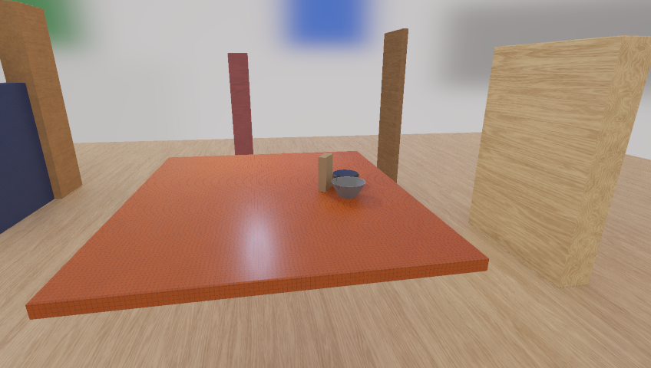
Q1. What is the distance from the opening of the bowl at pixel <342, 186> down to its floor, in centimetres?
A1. 3.9 cm

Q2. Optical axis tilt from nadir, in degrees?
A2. 72 degrees

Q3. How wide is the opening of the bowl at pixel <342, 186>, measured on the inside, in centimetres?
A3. 9.3 cm

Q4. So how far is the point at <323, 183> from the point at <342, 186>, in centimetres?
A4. 9.0 cm

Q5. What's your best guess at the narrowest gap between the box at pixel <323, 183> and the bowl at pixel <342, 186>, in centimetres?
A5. 1.9 cm

